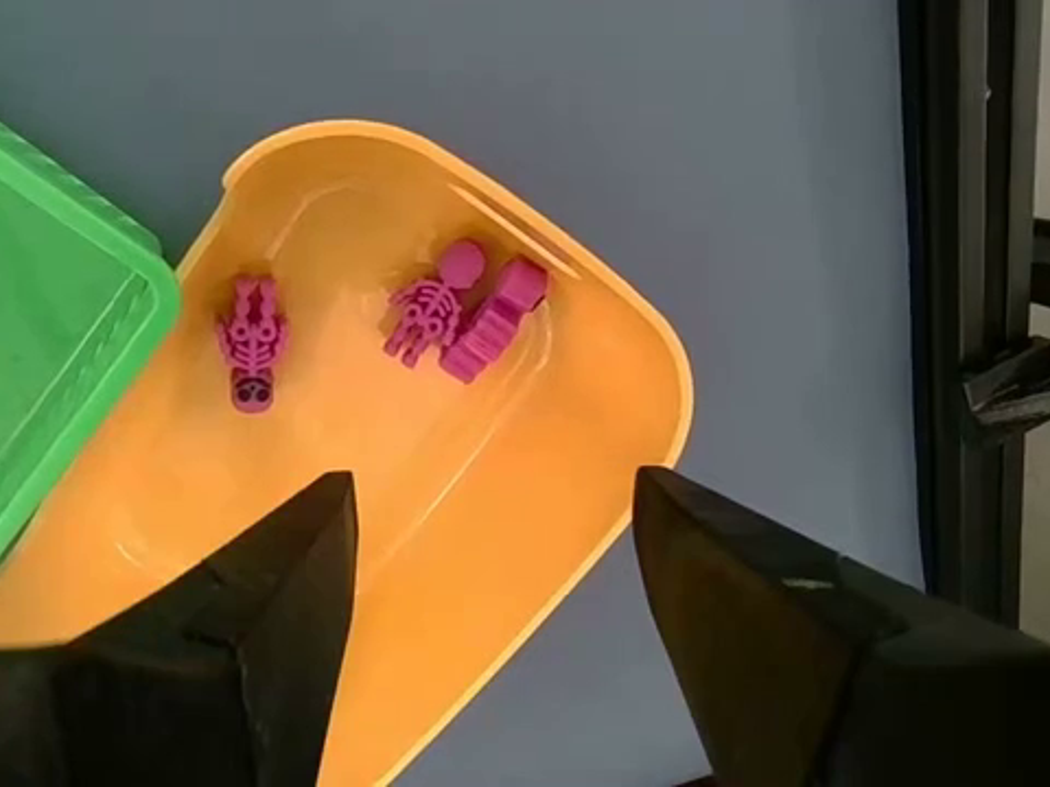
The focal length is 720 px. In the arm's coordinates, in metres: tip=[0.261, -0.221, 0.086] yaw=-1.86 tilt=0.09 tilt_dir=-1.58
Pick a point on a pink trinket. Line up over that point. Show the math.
Pink trinket: pixel (432, 304)
Spot straight below the gripper: (438, 363)
Error right in the picture ≈ -0.003 m
Error up in the picture ≈ 0.016 m
Picture right, in the arm's axes = (cos(yaw), sin(yaw)) = (cos(-1.86), sin(-1.86)) = (-0.285, -0.958)
Picture up, in the arm's axes = (-sin(yaw), cos(yaw)) = (0.958, -0.285)
Move = error right × picture right + error up × picture up = -0.003 × (-0.285, -0.958) + 0.016 × (0.958, -0.285) = (0.016, -0.002) m
Target = tip + move = (0.261, -0.221) + (0.016, -0.002) = (0.277, -0.223) m
Distance to move = √(0.016² + (-0.002)²) = 0.016 m
Lined up before the move (within 0.02 m)? 0.016 < 0.02, so yes
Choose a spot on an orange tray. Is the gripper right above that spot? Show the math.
Orange tray: pixel (495, 462)
Spot straight below the gripper: (438, 363)
Error right in the picture ≈ 0.016 m
Error up in the picture ≈ -0.030 m
Picture right, in the arm's axes = (cos(yaw), sin(yaw)) = (cos(-1.86), sin(-1.86)) = (-0.285, -0.958)
Picture up, in the arm's axes = (-sin(yaw), cos(yaw)) = (0.958, -0.285)
Move = error right × picture right + error up × picture up = 0.016 × (-0.285, -0.958) + (-0.030) × (0.958, -0.285) = (-0.033, -0.007) m
Target = tip + move = (0.261, -0.221) + (-0.033, -0.007) = (0.228, -0.228) m
Distance to move = √((-0.033)² + (-0.007)²) = 0.034 m
Lined up (within 0.02 m)? 0.034 ≥ 0.02, so no
